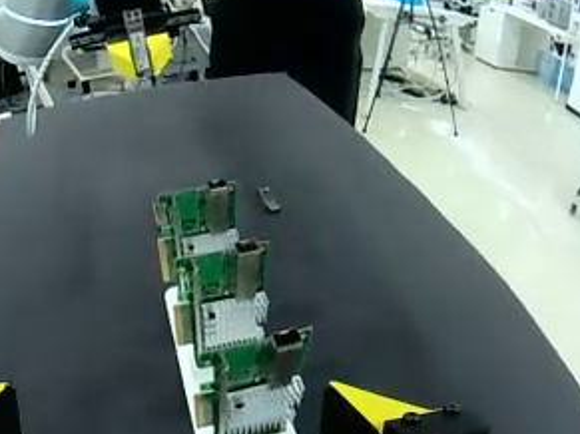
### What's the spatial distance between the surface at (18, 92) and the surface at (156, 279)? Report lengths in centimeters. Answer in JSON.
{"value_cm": 299}

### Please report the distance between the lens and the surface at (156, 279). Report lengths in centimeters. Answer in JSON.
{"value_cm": 44}

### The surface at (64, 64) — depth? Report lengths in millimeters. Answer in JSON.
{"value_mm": 2223}

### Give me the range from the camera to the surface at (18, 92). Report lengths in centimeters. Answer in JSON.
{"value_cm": 258}

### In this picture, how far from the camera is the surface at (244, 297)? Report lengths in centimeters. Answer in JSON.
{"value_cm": 30}

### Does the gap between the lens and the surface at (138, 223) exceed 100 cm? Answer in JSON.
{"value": false}

